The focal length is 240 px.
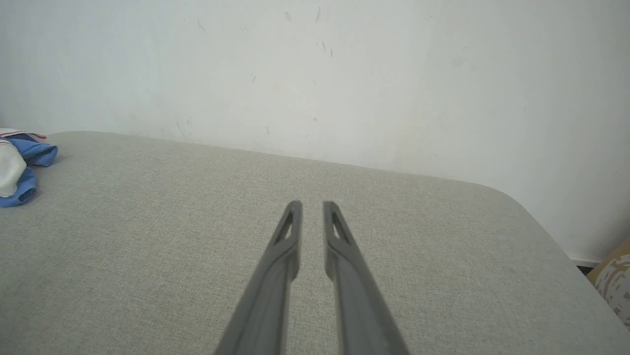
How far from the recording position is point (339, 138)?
2.093ft

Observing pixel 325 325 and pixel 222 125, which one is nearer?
pixel 325 325

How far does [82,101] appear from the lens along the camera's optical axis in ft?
2.30

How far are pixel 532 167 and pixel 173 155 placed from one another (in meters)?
0.84

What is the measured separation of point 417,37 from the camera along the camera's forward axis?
0.49 metres

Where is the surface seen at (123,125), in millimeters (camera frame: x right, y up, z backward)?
(-578, 155, -726)

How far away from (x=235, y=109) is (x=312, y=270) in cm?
50.7

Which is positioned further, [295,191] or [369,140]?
[369,140]

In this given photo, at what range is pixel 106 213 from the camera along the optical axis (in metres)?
0.31

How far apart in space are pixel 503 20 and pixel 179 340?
2.299 ft

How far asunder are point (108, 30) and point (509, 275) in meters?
0.94

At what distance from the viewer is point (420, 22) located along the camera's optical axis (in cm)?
47.4

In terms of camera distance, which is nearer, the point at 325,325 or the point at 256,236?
the point at 325,325

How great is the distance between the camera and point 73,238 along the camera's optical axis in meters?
0.28

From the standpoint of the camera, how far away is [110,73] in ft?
2.09

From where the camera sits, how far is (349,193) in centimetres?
40.4

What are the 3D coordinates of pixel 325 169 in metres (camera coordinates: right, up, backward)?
(0.023, 0.013, -0.470)

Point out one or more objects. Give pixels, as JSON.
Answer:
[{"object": "garment", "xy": [19, 168]}]
